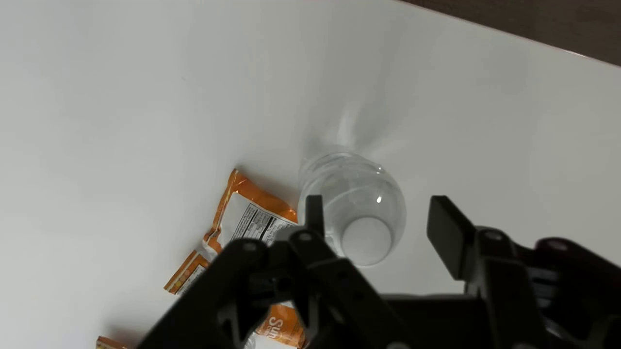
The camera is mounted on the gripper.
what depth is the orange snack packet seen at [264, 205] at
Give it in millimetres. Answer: roughly 336 millimeters
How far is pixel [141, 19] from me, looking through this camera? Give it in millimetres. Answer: roughly 323 millimeters
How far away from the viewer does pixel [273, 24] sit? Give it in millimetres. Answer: roughly 329 millimeters
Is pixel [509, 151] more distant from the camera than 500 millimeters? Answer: no
